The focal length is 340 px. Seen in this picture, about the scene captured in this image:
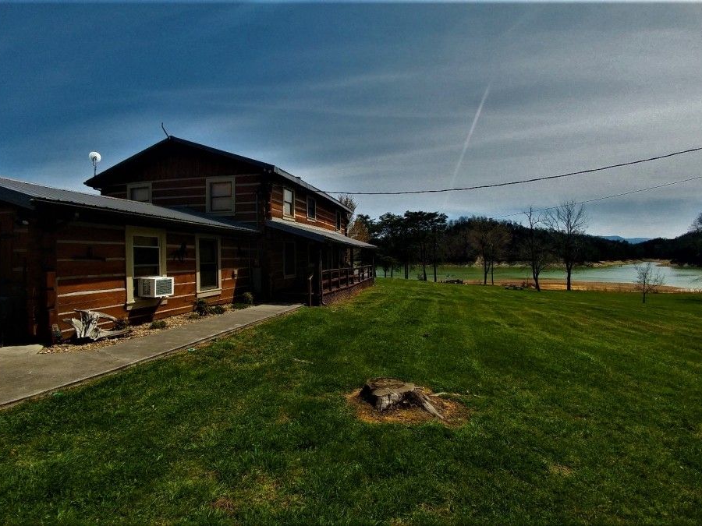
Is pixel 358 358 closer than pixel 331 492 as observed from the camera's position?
No

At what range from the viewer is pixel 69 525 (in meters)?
2.66

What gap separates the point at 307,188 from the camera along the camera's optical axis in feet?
59.8

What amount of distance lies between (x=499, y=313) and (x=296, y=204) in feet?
37.3

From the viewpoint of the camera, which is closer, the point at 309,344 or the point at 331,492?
the point at 331,492

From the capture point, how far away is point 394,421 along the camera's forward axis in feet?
14.9

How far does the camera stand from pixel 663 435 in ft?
14.9

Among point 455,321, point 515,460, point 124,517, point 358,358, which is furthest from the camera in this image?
point 455,321

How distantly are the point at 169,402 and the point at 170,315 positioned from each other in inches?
254

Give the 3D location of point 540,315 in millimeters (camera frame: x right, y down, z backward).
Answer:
(8822, 2473, -15402)

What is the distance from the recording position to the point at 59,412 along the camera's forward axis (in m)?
4.47

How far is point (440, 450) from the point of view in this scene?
3878 millimetres

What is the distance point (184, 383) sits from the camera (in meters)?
5.59

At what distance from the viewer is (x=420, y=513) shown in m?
2.92

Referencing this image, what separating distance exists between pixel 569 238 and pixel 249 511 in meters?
47.0

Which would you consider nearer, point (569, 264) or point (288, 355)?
point (288, 355)

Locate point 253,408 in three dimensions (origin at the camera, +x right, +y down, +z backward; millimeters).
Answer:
(-1378, 2090, -4828)

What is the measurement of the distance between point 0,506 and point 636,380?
9.58 m

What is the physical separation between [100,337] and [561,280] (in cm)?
6541

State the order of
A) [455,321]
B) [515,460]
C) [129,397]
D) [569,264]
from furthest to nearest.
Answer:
[569,264]
[455,321]
[129,397]
[515,460]

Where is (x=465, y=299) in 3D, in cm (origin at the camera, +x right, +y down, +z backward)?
(705, 227, -2050)

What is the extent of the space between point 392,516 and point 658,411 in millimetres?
5244

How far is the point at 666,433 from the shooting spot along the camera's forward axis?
4624 millimetres
